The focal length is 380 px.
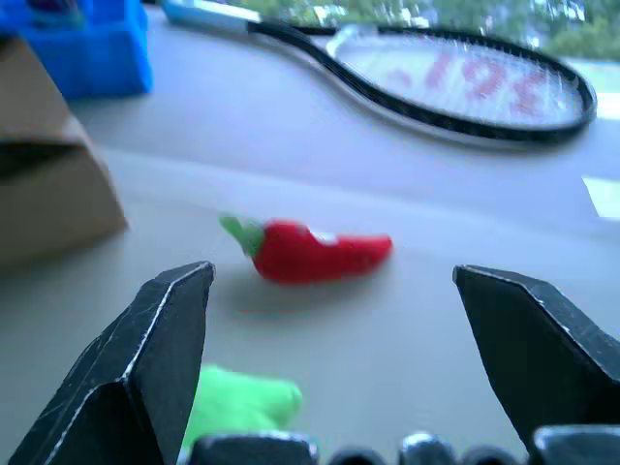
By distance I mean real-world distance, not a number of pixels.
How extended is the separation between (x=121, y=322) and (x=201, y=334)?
0.03 meters

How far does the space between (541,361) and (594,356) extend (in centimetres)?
1.1

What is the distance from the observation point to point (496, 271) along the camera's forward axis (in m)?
0.09

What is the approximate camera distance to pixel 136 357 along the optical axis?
0.06 m

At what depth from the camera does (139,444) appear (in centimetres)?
6.1

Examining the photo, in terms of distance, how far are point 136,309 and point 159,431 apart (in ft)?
0.07

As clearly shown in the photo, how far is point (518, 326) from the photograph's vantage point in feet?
0.25

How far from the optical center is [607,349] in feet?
0.20

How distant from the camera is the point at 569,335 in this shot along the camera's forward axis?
64 mm

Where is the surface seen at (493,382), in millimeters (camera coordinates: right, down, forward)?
(43, 34, 86)

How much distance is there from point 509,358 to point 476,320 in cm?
1.6

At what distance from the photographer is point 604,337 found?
64 mm

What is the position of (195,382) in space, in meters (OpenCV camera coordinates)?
(-0.024, 0.033, 0.084)

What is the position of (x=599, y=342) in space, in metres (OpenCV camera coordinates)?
(0.049, 0.018, 0.063)

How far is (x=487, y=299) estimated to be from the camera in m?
0.09

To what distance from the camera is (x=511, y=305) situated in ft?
0.26
